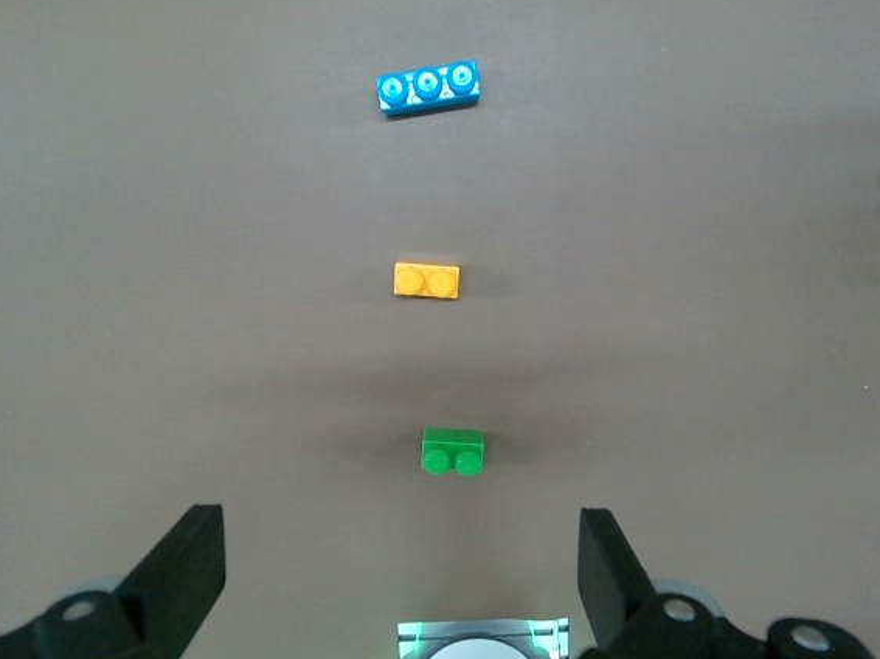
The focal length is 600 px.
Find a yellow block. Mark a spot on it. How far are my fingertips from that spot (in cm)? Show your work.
Where the fingertips would meet: pixel (404, 520), depth: about 16.4 cm
Yellow block: pixel (415, 279), depth: about 58.3 cm
Ahead = object depth - fingertip depth = 58.3 - 16.4 = 41.9 cm
Right of the fingertips: about -1.6 cm
Down from the fingertips: about -7.6 cm
Total distance = sqrt(ahead^2 + right^2 + down^2) = sqrt(41.9^2 + (-1.6)^2 + (-7.6)^2) = 42.6 cm
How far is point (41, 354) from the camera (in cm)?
63.6
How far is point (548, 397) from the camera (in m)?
0.642
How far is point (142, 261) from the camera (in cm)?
61.9
